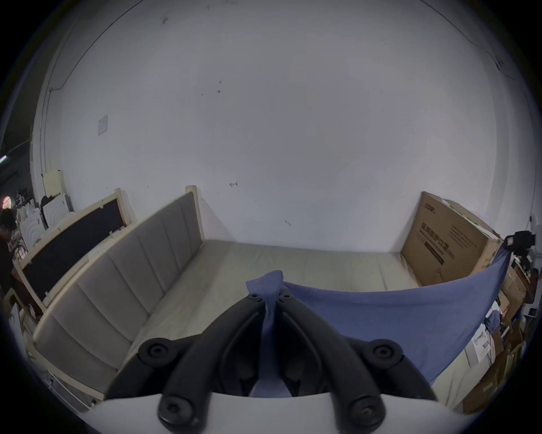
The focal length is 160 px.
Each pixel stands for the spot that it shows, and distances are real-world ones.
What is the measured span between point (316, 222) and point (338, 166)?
0.356 meters

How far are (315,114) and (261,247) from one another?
0.841m

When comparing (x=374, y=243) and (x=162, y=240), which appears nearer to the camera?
(x=162, y=240)

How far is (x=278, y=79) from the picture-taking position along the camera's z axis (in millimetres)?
624

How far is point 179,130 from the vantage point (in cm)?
78.0

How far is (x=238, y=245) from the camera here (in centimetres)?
102.7

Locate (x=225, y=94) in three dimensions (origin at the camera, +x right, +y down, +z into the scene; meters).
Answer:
(-0.247, -0.665, 0.679)

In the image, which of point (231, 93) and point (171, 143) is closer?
point (231, 93)

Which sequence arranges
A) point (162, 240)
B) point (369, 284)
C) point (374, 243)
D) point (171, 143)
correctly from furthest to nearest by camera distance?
1. point (374, 243)
2. point (171, 143)
3. point (369, 284)
4. point (162, 240)

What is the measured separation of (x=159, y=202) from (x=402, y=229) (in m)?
1.792

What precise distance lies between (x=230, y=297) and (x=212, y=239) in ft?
1.687

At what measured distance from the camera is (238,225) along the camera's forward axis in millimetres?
1019

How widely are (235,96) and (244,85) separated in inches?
3.09

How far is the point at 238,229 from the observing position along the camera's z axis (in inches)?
40.72

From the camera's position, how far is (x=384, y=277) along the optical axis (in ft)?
2.473

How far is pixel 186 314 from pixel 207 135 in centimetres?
91.5

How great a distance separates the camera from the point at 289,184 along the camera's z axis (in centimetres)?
87.3

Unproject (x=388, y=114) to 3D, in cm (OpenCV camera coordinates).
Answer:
(65.4, -57.9, 61.5)

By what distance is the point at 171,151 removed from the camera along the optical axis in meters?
0.836

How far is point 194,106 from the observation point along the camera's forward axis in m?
0.714

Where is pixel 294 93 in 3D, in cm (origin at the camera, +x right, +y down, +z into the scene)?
(11.5, -63.3, 65.3)

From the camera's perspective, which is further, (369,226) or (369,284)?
(369,226)

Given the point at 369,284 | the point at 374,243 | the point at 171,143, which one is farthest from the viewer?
the point at 374,243
